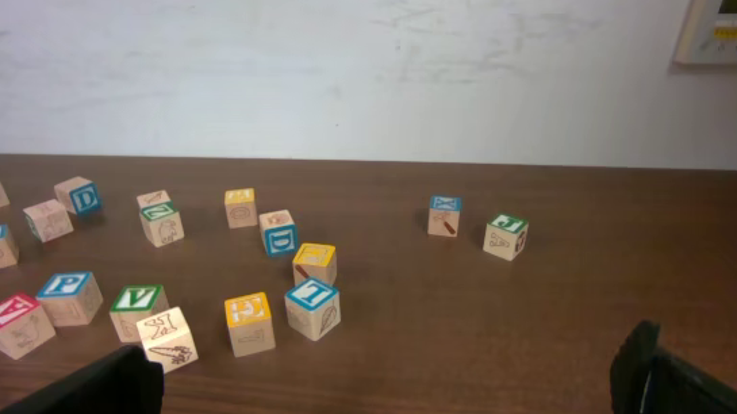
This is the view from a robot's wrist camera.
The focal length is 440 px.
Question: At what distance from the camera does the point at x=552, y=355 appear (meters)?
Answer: 0.316

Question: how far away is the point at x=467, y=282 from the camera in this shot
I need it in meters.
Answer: 0.390

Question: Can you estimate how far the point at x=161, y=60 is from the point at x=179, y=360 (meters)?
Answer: 0.436

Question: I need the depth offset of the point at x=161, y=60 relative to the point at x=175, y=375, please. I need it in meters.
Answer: 0.280

